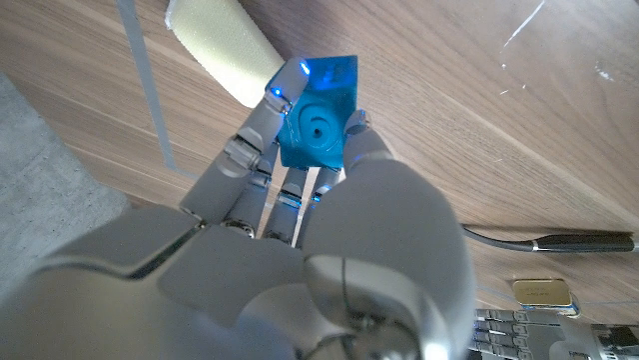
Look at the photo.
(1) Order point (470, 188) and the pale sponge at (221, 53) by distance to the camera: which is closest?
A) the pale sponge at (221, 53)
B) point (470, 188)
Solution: A) the pale sponge at (221, 53)
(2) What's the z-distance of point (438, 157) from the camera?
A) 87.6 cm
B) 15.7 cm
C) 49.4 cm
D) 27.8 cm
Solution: D) 27.8 cm
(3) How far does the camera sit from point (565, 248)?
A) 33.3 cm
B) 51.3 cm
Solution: A) 33.3 cm
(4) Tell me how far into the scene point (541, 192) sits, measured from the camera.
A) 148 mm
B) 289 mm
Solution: B) 289 mm
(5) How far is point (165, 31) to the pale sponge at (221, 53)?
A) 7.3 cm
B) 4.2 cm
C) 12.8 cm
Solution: A) 7.3 cm
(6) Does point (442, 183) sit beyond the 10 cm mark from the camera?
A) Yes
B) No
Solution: A) Yes
